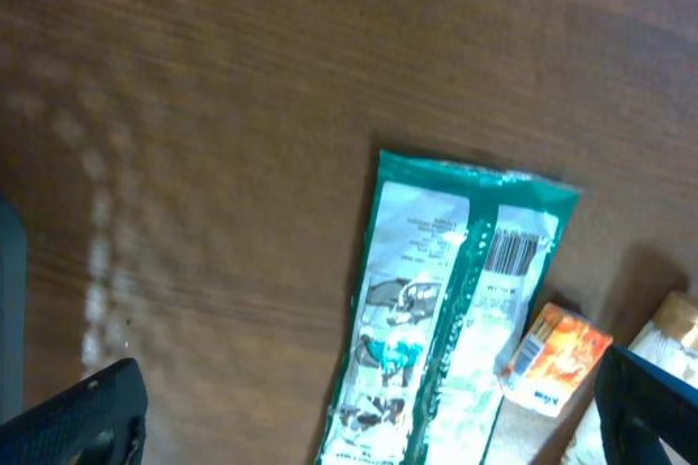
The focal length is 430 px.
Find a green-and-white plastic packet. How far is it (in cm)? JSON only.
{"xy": [466, 222], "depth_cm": 28.2}
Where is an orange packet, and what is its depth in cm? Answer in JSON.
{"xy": [561, 348], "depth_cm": 29.7}
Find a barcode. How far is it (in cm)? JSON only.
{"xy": [512, 251], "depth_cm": 29.1}
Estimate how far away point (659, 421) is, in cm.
6.6
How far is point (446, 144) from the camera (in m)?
0.29
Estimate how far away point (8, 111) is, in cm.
26.8
